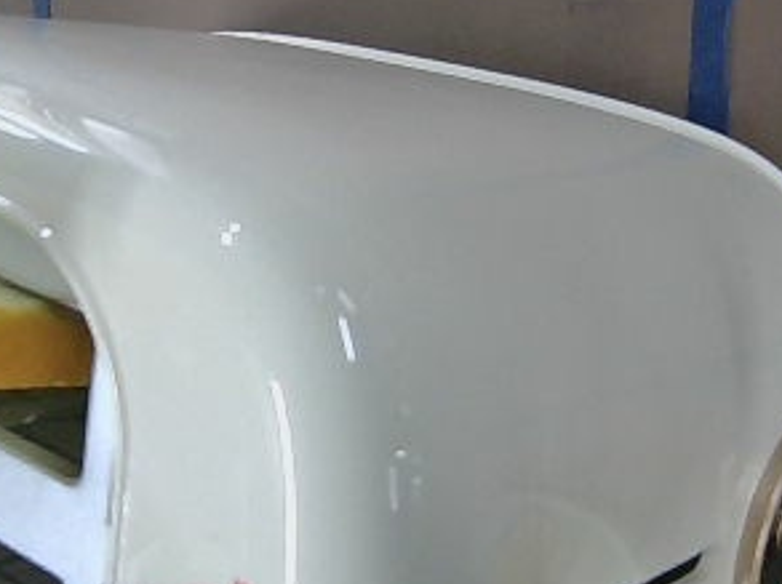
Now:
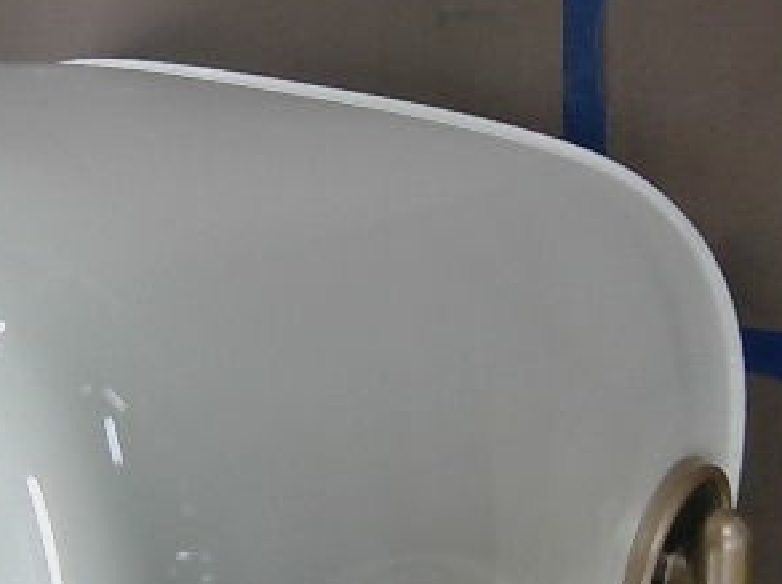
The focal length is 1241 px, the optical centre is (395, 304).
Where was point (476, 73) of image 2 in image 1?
[603, 58]
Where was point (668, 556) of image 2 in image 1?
out of view
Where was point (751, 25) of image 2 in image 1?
out of view
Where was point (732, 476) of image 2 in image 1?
out of view
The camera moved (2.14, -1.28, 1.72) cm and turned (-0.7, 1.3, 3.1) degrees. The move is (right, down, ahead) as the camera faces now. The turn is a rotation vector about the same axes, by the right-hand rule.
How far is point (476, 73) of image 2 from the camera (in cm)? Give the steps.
In image 1: (603, 58)
Lens distortion: small
Without the rotation = (603, 58) rotated by (0.7, -1.3, -3.1) degrees = (561, 33)
Disparity in x = 561 − 476 = 85 px
Pixels from centre = 561 − 395 = 166 px
Depth = (focal length × move right − pixels from centre × move ahead) / disparity = (1241 × 2.14 − 166 × 1.72) / 85 = (2655.74 − 285.52) / 85 = 2370.22 / 85 = 27.9 cm
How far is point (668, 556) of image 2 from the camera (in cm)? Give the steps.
In image 1: out of view, so can't triangulate
Depth ≈ 21.2 cm
